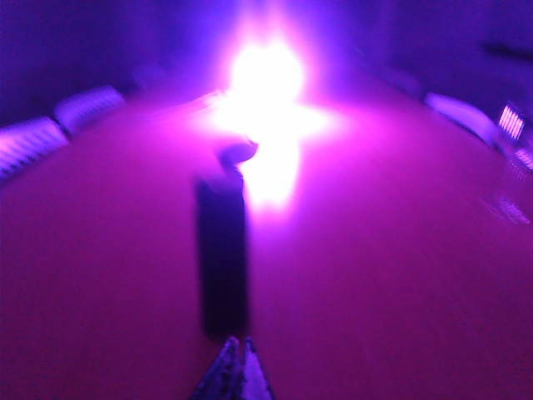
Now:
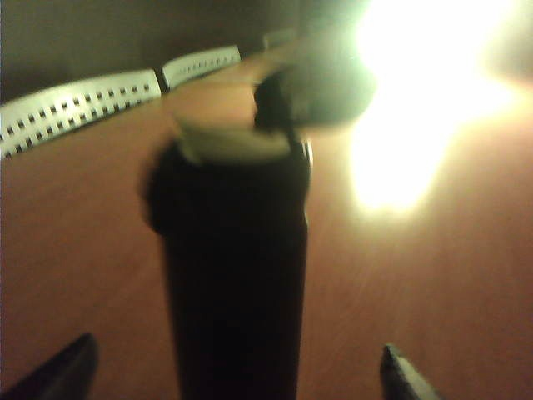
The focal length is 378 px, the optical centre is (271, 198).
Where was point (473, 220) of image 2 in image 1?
[325, 210]
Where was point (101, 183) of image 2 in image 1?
[65, 222]
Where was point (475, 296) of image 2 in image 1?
[328, 246]
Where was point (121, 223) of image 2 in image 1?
[101, 245]
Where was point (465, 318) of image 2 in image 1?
[324, 256]
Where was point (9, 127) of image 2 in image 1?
out of view
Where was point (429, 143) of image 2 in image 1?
[295, 167]
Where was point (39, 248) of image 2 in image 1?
[49, 269]
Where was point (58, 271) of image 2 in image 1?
[75, 278]
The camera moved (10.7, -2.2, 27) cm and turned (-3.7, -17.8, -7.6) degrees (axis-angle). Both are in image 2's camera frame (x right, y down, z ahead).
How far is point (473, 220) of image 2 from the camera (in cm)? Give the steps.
Match in image 1: (325, 210)
Lens distortion: small
Without the rotation = (325, 210) rotated by (3.7, 17.8, 7.6) degrees = (454, 202)
Disparity in x = 454 - 473 = -19 px
Pixels from centre = 454 - 271 = 183 px
Depth = (focal length × move right - pixels from centre × move ahead) / disparity = (378 × 10.7 - 183 × 27) / (-19) = (4044.6 - 4941) / (-19) = -896.4 / (-19) = 47.2 cm
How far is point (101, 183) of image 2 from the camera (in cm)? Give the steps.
Match in image 1: (65, 222)
Lens distortion: small
Without the rotation = (65, 222) rotated by (3.7, 17.8, 7.6) degrees = (199, 179)
Disparity in x = 199 - 101 = 98 px
Pixels from centre = 199 - 271 = -72 px
Depth = (focal length × move right - pixels from centre × move ahead) / disparity = (378 × 10.7 - (-72) × 27) / 98 = (4044.6 - (-1944)) / 98 = 5988.6 / 98 = 61.1 cm
